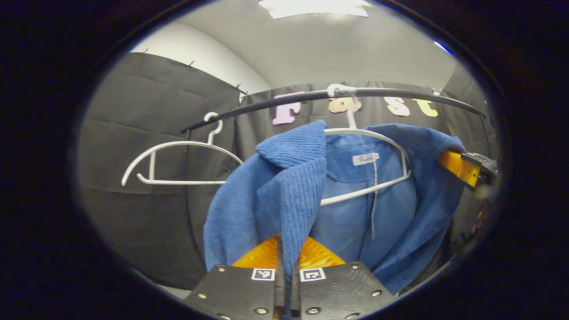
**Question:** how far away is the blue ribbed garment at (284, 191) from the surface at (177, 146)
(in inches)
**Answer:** 37.5 in

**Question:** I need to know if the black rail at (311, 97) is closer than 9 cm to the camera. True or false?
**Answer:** false

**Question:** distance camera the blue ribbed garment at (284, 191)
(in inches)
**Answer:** 4.3 in

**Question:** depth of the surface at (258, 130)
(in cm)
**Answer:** 106.6 cm

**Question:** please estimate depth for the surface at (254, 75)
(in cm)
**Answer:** 204.6 cm

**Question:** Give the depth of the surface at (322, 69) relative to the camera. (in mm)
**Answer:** 1901 mm

